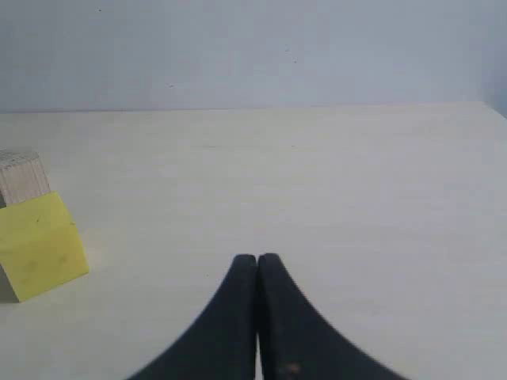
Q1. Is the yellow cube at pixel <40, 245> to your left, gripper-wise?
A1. Yes.

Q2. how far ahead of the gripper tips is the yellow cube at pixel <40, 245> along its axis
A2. Around 0.188 m.

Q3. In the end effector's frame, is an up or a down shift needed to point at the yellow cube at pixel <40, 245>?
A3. Down.

